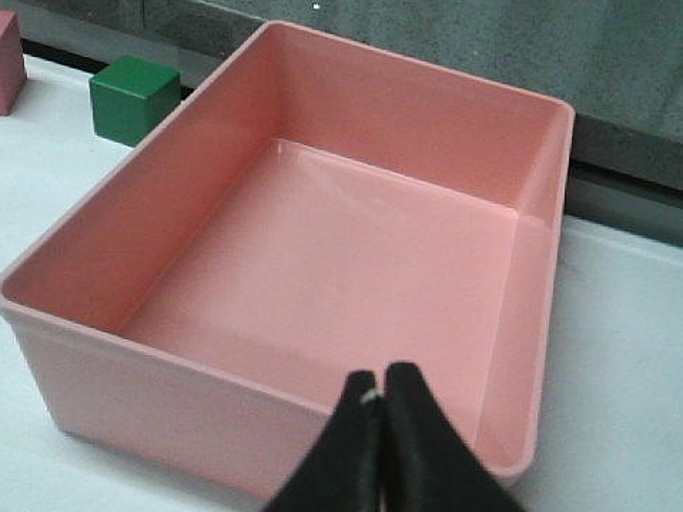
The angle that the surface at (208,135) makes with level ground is 86°.
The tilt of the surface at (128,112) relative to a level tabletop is 89°.
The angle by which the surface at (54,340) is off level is 85°.
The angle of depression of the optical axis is 43°.
